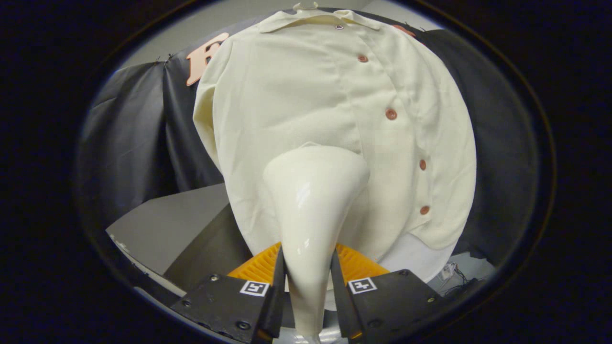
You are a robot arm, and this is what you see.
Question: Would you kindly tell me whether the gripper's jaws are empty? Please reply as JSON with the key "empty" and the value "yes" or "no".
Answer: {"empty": "no"}

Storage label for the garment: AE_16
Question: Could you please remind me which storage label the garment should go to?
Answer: The garment should go to the storage label AE_16.

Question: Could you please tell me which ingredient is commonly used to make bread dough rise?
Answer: Yeast

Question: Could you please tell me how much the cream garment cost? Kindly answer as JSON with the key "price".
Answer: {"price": "cannot tell from the photo"}

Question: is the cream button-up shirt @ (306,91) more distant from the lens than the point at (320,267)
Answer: Yes

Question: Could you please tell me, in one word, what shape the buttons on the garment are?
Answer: Round

